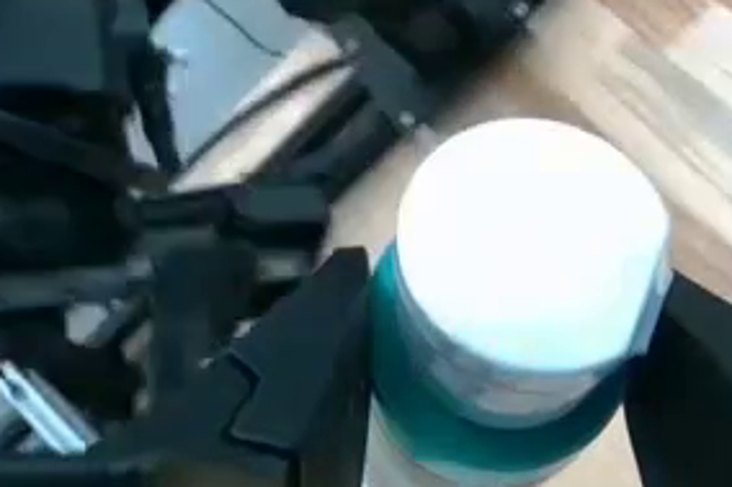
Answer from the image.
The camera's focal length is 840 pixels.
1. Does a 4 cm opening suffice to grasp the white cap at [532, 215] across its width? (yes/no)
yes
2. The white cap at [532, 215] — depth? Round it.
8 cm
